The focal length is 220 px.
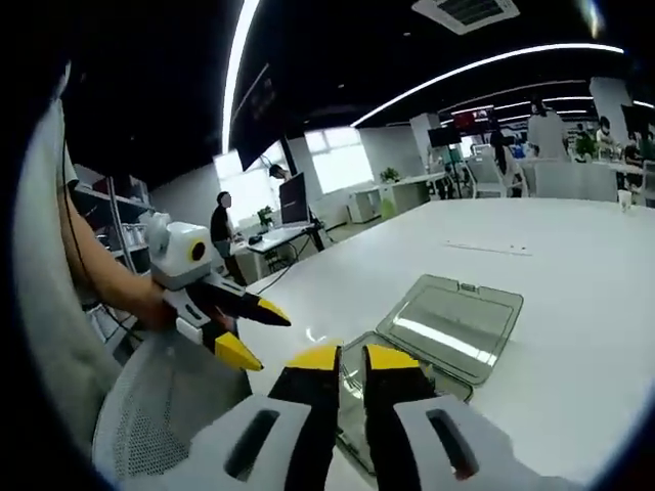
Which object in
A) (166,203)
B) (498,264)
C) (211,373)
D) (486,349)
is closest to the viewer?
(486,349)

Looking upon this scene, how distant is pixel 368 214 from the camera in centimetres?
492.4

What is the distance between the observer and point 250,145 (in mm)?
953

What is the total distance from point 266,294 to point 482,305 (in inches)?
23.53

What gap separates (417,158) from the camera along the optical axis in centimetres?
582.0

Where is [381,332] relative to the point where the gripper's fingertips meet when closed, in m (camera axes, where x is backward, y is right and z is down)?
(-0.146, 0.038, 0.059)

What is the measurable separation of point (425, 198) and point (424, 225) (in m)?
3.931

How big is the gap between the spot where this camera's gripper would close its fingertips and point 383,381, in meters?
0.054

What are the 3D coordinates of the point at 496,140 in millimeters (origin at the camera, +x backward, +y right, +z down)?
(-1633, 1593, -1137)

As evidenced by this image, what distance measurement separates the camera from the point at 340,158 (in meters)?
4.963

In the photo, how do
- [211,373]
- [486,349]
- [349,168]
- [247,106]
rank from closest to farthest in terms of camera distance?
[486,349] < [211,373] < [247,106] < [349,168]

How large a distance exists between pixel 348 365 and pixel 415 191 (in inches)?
175.27

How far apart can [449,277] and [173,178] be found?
4.823 m

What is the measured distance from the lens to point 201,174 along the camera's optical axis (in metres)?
3.435

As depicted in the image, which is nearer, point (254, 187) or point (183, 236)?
point (183, 236)

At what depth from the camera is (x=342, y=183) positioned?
5067mm

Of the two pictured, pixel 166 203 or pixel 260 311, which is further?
pixel 166 203

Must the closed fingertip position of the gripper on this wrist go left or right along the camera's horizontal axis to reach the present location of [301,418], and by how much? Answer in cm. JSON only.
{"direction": "left", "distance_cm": 2.4}

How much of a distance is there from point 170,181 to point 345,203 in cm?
406.7

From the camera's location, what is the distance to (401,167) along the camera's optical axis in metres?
5.643

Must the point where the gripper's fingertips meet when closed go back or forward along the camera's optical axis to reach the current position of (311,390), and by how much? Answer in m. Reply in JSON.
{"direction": "back", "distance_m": 0.065}

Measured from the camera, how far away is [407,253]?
0.623m

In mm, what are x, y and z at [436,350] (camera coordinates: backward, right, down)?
(-212, 105, 116)

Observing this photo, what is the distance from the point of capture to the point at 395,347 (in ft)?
0.784

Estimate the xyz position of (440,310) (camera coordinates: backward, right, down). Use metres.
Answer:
(-0.257, 0.126, 0.082)

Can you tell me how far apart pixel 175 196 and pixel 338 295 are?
4.459m

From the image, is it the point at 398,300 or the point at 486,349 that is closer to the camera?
the point at 486,349
